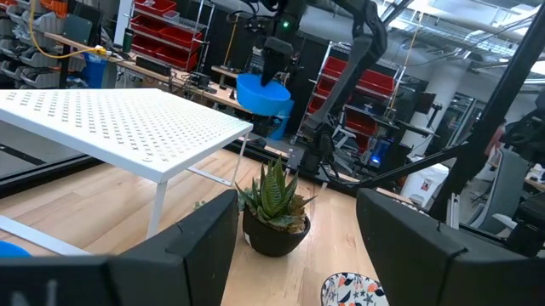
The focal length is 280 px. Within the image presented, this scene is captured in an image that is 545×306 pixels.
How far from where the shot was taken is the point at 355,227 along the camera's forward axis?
585 mm

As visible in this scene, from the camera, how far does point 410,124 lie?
3.492 m

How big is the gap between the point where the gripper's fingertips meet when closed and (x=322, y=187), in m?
0.648

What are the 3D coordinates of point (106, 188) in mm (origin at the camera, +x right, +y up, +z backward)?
(-261, -51, -426)

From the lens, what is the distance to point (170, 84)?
2.063 m

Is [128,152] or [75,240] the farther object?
[75,240]

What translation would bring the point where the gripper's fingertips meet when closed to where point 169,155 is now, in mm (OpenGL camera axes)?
(-115, 19, -167)

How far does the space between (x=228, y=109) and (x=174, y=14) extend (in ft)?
5.821

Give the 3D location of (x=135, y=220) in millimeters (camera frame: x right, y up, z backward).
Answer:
(-191, -90, -378)

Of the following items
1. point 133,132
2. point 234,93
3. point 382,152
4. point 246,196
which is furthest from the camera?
point 382,152

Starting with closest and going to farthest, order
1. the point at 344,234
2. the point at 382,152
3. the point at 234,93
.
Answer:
the point at 344,234, the point at 234,93, the point at 382,152

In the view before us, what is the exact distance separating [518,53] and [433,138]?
10.897ft

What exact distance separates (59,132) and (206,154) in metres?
0.143

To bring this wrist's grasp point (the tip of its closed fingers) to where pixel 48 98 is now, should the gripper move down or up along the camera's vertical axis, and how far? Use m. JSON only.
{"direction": "up", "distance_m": 0.086}

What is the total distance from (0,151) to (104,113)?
2016 mm

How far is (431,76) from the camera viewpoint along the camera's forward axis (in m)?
3.896

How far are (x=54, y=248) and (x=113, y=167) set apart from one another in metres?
0.217

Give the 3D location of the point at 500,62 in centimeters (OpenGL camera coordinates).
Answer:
(316.3, 131.0, -382.1)

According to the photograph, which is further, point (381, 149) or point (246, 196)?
point (381, 149)

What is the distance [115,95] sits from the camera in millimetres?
416

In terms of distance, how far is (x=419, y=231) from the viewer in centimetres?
7.0

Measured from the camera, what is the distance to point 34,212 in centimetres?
33.3

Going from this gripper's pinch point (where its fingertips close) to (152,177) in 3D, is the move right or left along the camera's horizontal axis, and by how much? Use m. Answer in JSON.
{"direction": "left", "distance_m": 0.118}

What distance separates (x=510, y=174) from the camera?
162.1cm

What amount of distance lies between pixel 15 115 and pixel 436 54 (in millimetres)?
4599

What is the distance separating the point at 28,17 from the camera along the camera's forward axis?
2.234 metres

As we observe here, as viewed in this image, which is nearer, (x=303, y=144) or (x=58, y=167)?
(x=58, y=167)
